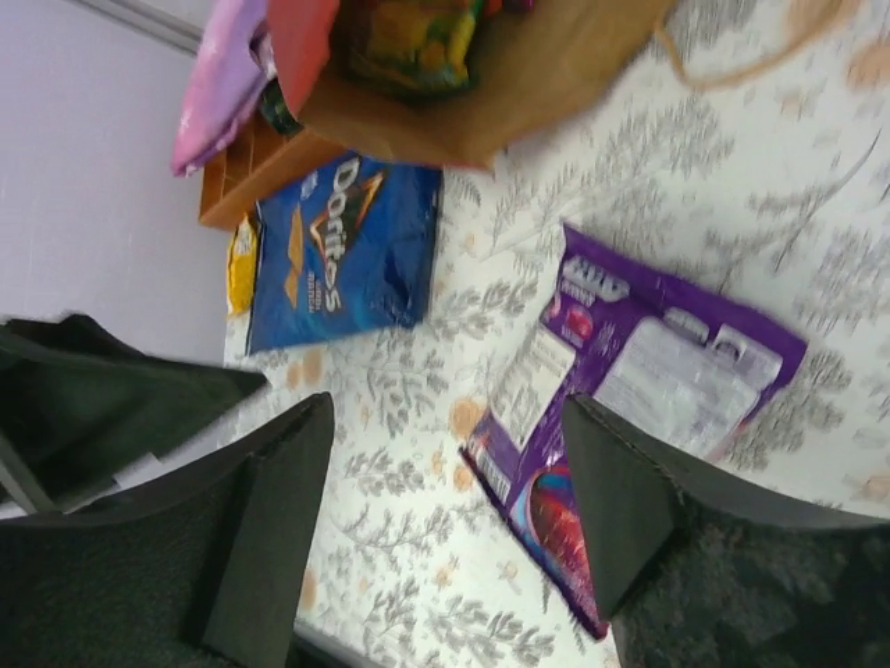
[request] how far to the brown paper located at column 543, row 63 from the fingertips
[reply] 28.0 cm
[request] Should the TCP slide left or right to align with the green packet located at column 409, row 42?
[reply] left
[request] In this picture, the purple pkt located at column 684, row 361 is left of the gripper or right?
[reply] right
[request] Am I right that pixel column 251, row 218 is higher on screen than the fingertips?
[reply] yes
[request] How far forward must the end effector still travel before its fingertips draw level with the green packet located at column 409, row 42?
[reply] 33.9 cm
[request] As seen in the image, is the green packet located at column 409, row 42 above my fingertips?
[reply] yes
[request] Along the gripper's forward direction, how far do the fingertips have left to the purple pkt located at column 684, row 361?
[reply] 6.3 cm
